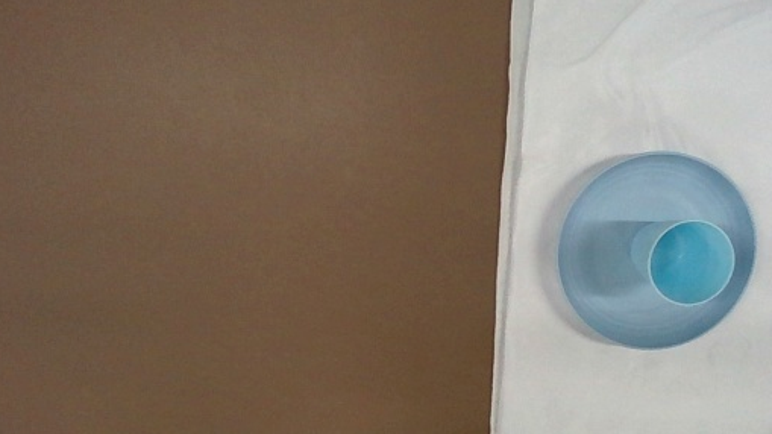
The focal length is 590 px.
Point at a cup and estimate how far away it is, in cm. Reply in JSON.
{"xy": [686, 257], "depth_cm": 56.8}
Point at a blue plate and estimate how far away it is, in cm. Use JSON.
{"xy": [652, 187], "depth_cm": 58.6}
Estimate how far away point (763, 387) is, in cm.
62.6
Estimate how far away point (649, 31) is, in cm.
56.4
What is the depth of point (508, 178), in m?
0.592
